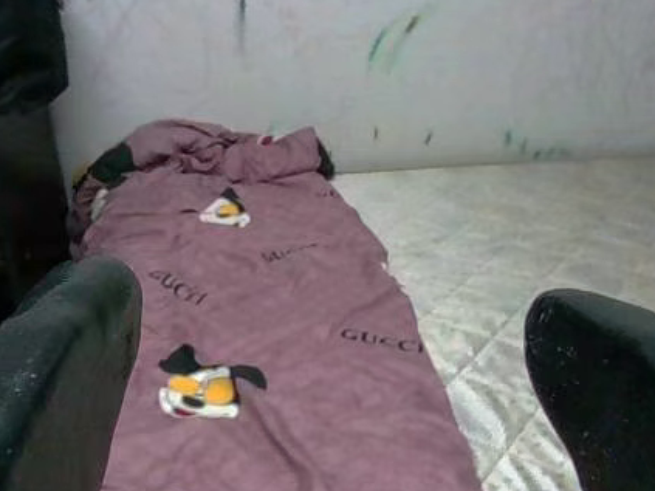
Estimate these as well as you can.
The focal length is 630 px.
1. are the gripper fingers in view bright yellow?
no, they're black
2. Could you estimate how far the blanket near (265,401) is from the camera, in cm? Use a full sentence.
Measured from the camera, the blanket near (265,401) is 63.8 centimetres away.
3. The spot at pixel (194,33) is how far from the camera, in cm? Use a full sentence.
The spot at pixel (194,33) appears at a camera distance of 123.0 centimetres.
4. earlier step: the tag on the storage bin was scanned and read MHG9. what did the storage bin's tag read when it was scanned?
MHG9
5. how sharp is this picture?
it's a bit soft and grainy, with fine details blurred.
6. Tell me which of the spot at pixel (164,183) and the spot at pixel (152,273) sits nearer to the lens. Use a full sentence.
Comparing the spot at pixel (164,183) with the spot at pixel (152,273), the nearer to the camera is the spot at pixel (152,273).
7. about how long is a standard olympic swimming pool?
50 meters
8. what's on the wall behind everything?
dark and greenish smudges
